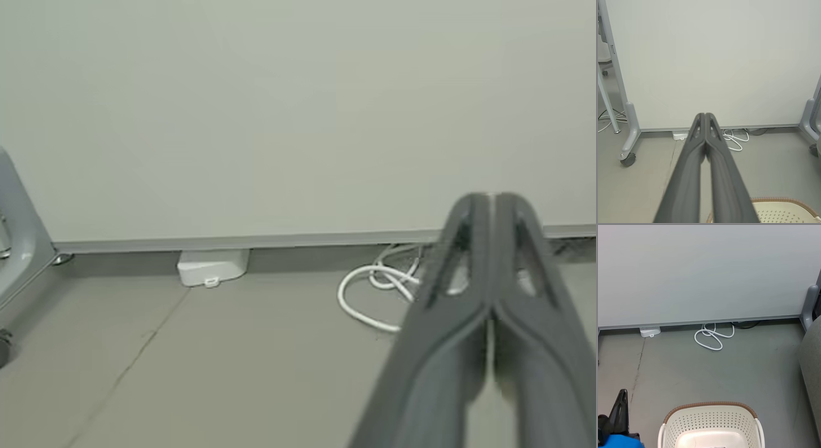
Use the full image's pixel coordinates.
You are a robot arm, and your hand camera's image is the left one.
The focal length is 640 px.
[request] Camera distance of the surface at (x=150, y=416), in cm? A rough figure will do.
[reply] approx. 83 centimeters
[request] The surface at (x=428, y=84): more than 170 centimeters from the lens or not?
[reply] no
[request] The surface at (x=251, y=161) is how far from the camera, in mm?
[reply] approx. 888 millimeters
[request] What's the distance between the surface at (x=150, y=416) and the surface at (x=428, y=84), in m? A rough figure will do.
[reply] approx. 0.50 meters
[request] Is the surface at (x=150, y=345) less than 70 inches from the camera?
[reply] yes
